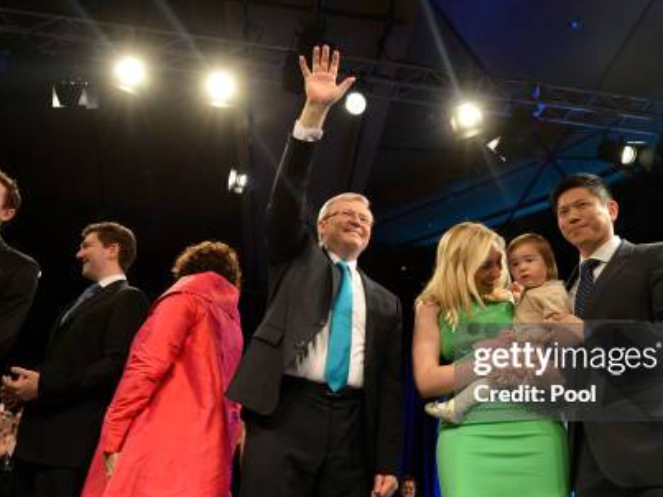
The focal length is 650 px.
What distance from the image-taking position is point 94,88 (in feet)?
17.4

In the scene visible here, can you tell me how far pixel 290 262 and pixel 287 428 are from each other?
0.57 m

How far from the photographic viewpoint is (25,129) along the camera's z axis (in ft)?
21.6

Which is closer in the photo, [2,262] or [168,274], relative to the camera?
[2,262]

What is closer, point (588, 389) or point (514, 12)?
point (588, 389)

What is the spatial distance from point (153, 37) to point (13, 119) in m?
2.26

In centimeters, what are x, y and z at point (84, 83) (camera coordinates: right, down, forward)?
(-196, -131, 529)

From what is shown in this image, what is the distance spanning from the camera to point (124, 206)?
7953 mm

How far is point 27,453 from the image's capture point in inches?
102

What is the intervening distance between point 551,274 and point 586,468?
1013mm

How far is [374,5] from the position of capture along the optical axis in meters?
4.56

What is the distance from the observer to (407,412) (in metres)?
9.34

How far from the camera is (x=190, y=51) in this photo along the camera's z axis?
4.95 metres

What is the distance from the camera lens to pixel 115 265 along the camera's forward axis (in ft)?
10.2

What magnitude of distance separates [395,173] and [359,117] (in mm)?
1453

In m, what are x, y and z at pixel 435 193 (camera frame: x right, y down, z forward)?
(1.20, -0.63, 7.44)

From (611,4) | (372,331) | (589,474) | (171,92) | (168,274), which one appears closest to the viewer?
(589,474)

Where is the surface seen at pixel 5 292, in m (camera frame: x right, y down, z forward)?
(-1.20, 0.16, 2.46)

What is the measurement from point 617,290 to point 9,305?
2124 mm

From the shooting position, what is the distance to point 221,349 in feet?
8.01

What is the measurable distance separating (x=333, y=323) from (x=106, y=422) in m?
0.86

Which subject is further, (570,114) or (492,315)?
(570,114)

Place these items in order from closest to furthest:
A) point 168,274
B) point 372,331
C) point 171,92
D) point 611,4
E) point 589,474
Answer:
1. point 589,474
2. point 372,331
3. point 611,4
4. point 171,92
5. point 168,274
